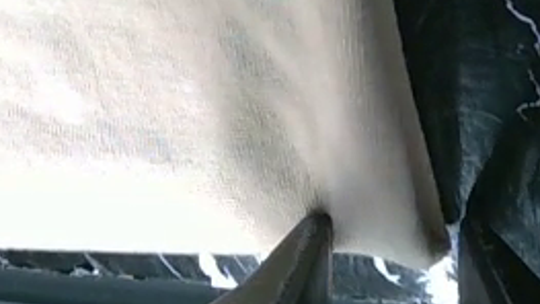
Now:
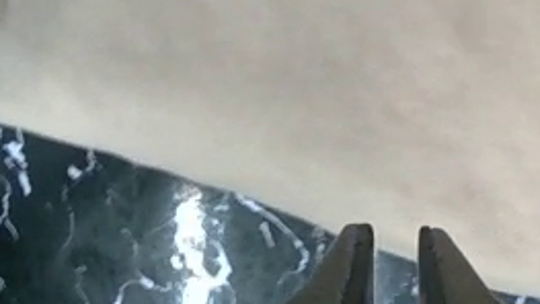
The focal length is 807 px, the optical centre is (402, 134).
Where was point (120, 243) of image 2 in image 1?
out of view
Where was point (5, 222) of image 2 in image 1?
out of view
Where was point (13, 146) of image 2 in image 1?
out of view
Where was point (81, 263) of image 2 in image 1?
out of view
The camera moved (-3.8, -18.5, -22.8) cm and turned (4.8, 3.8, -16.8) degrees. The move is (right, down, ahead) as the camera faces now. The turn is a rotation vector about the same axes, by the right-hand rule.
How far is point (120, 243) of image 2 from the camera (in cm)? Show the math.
Match in image 1: out of view, so can't triangulate
Depth ≈ 34.6 cm
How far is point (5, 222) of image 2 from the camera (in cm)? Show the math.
Match in image 1: out of view, so can't triangulate
Depth ≈ 37.0 cm
